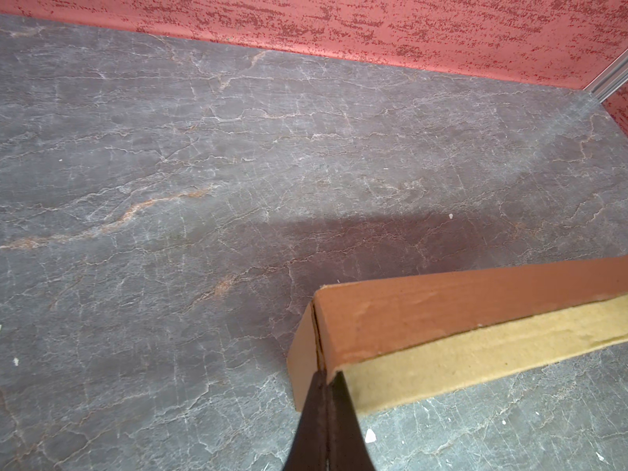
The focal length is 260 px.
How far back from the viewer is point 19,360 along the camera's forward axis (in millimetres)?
202

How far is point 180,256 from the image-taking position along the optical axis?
0.25 meters

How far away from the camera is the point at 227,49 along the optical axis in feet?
1.29

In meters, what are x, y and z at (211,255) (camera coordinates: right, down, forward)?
(-0.096, 0.018, 0.256)

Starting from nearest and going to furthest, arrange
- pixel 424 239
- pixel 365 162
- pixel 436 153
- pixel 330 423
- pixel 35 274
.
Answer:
pixel 330 423 < pixel 35 274 < pixel 424 239 < pixel 365 162 < pixel 436 153

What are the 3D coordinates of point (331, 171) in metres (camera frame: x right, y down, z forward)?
(0.022, -0.073, 0.324)

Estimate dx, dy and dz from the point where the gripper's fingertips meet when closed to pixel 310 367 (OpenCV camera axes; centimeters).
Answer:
(-0.6, 0.5, 2.5)

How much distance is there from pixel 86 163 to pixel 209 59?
20.7cm

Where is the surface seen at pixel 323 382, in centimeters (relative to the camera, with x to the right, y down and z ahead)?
(0.3, 4.4, 8.5)

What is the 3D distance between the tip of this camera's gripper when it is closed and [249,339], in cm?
15.1

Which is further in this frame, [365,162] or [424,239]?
[365,162]

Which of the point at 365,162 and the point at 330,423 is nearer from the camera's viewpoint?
the point at 330,423

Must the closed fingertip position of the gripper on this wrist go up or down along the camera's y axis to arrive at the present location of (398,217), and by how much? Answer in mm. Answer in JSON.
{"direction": "up", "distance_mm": 70}

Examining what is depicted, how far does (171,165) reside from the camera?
293 millimetres

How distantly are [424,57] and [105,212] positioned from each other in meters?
0.53

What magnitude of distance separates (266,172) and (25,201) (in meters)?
0.22

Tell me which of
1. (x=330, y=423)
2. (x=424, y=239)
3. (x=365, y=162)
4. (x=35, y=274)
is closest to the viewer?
(x=330, y=423)

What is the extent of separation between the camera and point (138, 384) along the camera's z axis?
8.10 inches

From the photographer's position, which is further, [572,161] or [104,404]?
[572,161]

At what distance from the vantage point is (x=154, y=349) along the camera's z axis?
0.22m

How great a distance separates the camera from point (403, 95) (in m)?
0.41

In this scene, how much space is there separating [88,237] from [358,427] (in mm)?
281

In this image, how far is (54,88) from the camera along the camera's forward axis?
1.027ft

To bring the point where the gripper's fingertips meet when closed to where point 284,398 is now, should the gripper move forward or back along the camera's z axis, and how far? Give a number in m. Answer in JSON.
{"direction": "forward", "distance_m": 0.120}

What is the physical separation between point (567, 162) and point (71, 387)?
660 millimetres

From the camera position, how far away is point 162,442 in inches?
7.59
